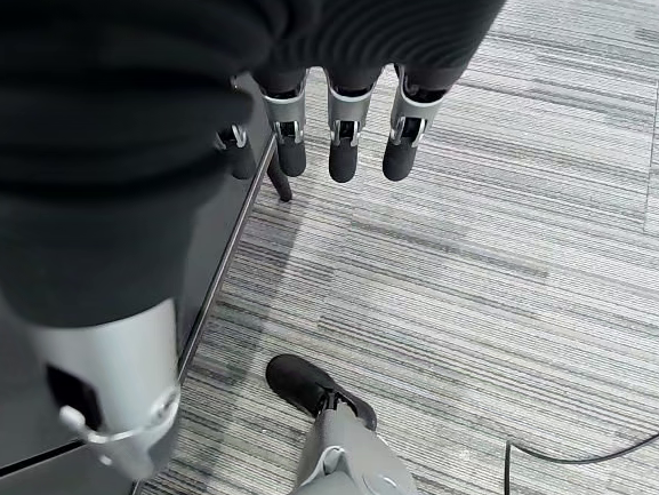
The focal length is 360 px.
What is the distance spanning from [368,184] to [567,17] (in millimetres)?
538

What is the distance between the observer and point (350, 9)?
64 millimetres

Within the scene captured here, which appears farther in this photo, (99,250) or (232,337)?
(232,337)

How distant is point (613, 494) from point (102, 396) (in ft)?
2.28

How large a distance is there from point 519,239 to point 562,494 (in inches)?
14.79

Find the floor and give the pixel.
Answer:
(515, 240)

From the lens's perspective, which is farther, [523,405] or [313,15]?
[523,405]

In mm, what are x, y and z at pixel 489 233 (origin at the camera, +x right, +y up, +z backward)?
(271, 23, -628)

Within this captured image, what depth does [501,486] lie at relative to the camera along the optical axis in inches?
20.29

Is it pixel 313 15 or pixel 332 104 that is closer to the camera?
pixel 313 15

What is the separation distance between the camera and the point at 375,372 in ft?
1.87

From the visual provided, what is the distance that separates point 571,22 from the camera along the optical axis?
29.59 inches

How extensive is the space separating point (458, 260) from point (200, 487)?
0.54 m

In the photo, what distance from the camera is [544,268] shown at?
0.60 meters

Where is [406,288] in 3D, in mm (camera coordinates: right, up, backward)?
(127, -69, -607)

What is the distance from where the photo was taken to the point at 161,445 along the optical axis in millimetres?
87

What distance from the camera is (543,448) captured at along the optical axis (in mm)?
527

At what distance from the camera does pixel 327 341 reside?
588 mm
